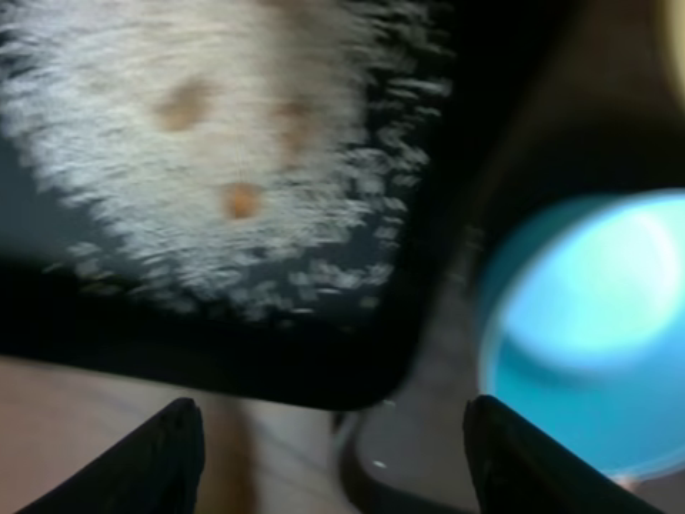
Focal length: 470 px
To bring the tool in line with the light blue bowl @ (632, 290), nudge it right.
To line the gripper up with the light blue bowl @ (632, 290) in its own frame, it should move 14.0 centimeters to the right and 3.5 centimeters down.
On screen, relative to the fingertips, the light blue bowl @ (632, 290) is higher.
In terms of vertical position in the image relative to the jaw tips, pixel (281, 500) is further down.
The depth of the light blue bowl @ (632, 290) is 21.2 centimeters.
